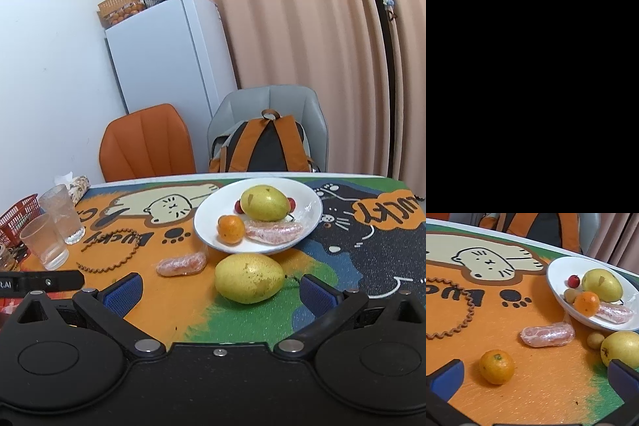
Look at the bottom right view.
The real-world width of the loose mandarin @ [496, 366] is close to 4 centimeters.
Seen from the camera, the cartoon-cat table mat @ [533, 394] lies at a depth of 26 centimeters.
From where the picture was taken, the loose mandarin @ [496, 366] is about 24 centimeters away.
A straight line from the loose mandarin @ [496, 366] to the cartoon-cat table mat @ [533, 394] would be 6 centimeters long.
